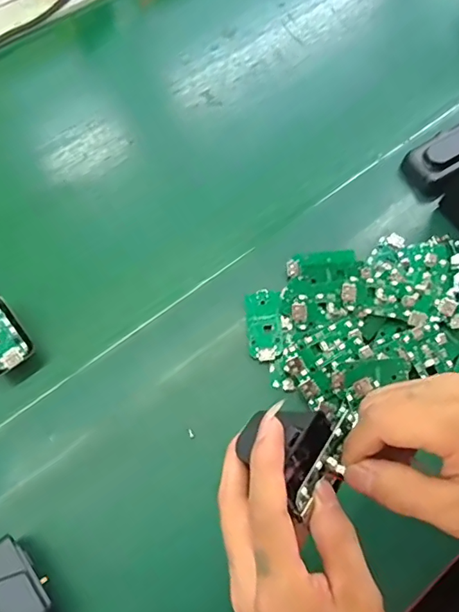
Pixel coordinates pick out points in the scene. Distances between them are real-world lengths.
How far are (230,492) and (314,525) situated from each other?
45 millimetres

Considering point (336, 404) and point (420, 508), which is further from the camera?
point (336, 404)

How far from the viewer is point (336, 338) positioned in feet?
1.292

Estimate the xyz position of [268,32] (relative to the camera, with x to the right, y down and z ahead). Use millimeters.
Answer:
(50, -325, 593)

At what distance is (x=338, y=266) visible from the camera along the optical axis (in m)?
0.430

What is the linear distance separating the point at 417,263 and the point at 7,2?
0.592 m

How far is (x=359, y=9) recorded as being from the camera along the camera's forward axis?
1.977 ft

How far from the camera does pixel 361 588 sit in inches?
8.85

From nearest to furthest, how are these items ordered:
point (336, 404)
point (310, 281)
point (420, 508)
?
point (420, 508), point (336, 404), point (310, 281)

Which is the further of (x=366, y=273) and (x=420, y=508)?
(x=366, y=273)

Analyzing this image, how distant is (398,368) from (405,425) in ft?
0.549

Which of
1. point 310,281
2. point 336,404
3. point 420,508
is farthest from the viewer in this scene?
point 310,281

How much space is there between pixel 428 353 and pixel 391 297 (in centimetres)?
5.6

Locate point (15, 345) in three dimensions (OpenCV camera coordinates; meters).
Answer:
(-0.171, 0.033, 0.408)

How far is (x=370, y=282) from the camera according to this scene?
1.344ft

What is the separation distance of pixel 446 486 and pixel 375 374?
15.7 cm

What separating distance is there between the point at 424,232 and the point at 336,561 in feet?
1.082

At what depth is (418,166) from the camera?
0.472 meters

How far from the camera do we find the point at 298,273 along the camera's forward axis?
43.1 cm

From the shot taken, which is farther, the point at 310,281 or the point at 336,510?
the point at 310,281

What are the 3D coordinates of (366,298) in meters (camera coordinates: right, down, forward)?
(0.118, -0.006, 0.408)

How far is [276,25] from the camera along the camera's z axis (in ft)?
1.966

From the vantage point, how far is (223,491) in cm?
24.9
